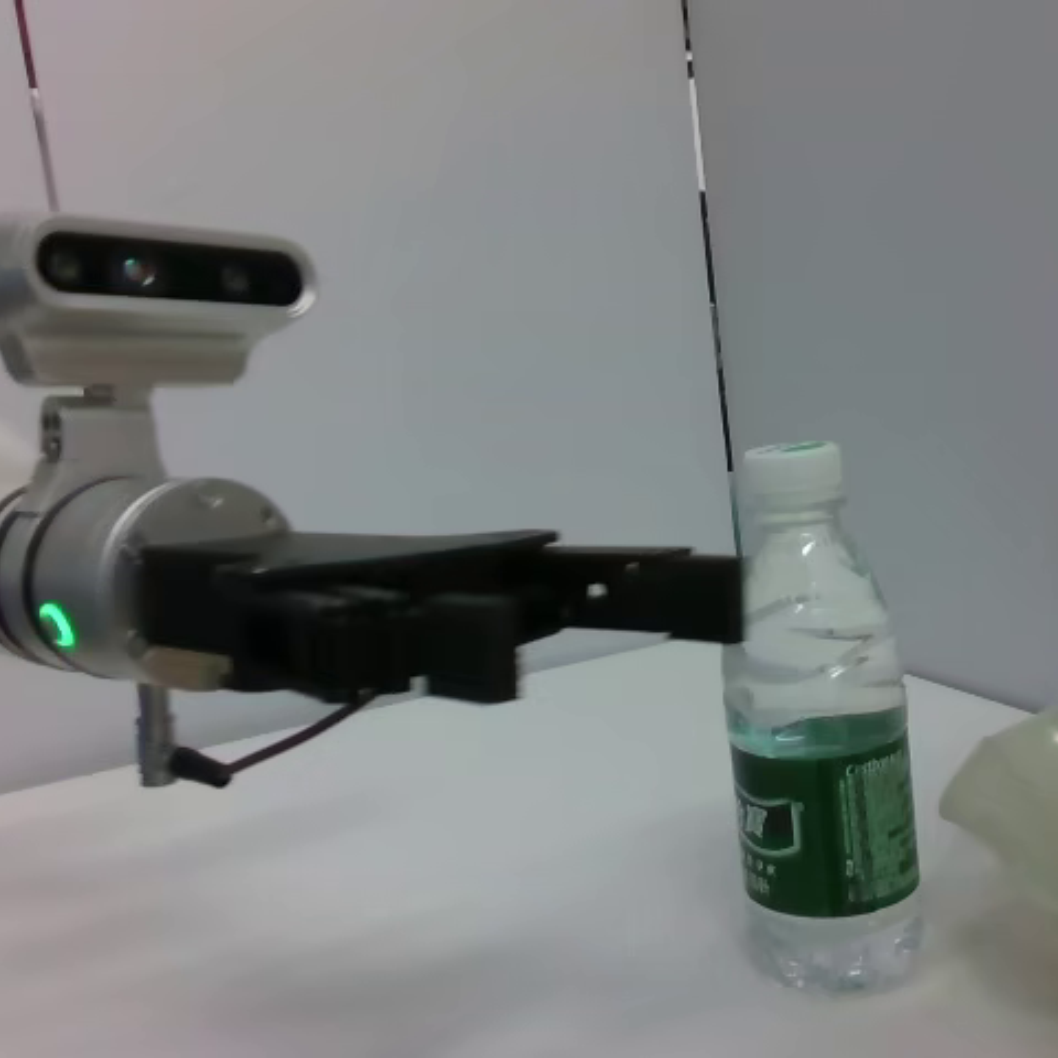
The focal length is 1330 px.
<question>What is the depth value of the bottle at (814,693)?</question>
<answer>About 16.4 inches</answer>
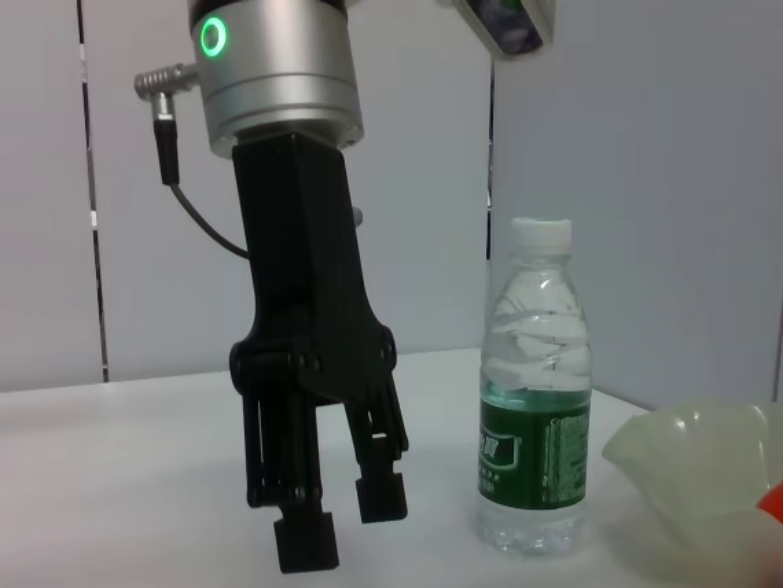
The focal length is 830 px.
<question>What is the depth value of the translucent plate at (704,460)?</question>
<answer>About 20.1 inches</answer>
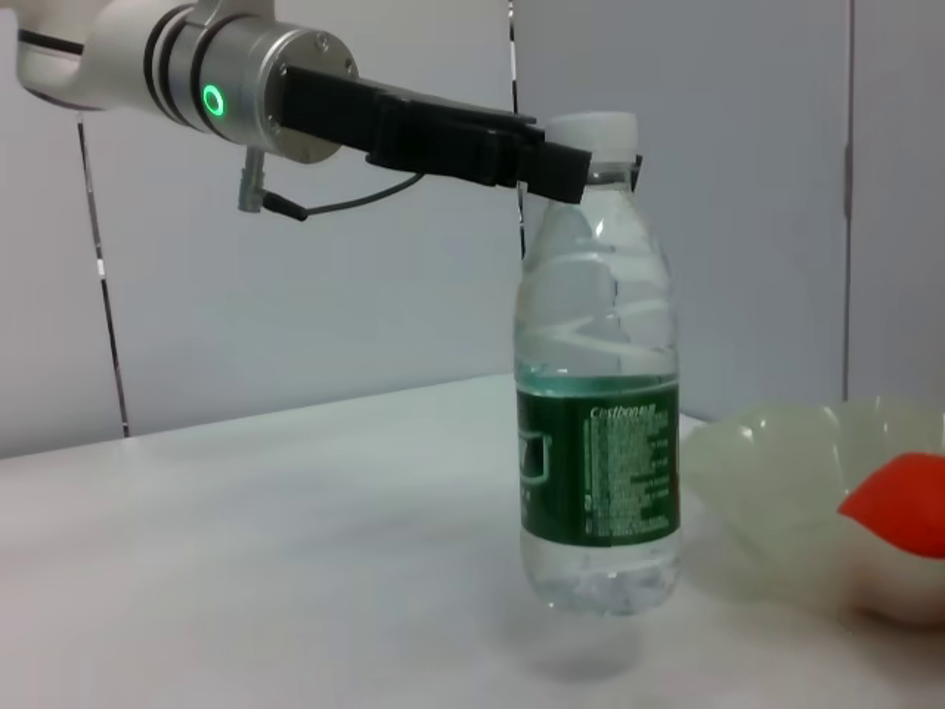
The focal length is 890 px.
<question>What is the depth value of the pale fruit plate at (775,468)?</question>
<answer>About 20.1 inches</answer>
